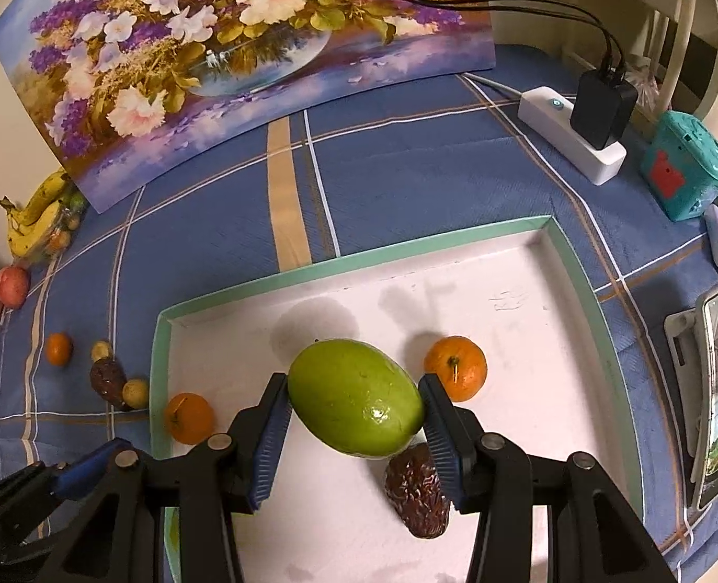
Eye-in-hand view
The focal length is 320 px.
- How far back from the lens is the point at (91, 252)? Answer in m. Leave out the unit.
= 0.313
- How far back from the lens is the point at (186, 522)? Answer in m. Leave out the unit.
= 0.046
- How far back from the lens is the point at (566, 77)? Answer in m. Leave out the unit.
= 0.298
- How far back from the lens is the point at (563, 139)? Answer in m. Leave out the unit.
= 0.227
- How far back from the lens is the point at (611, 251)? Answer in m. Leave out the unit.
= 0.189
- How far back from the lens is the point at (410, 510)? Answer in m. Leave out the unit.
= 0.130
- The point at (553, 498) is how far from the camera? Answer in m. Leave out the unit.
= 0.061
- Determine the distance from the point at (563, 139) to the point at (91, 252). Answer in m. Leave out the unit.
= 0.556
